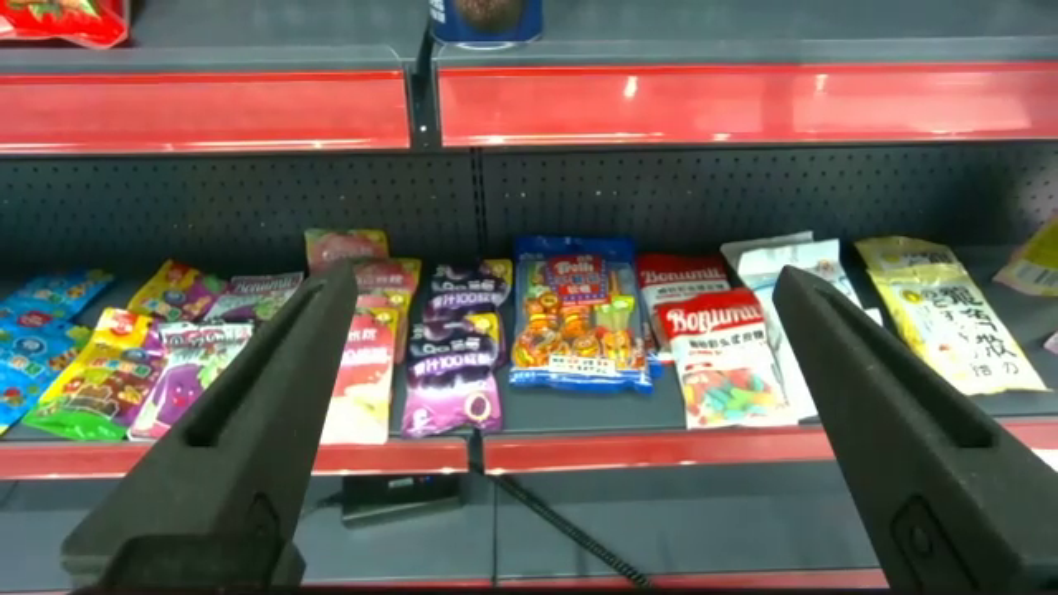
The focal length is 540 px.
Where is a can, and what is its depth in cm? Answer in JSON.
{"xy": [486, 27], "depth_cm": 28.3}
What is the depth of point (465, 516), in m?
0.893
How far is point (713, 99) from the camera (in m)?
0.289
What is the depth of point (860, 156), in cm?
70.3
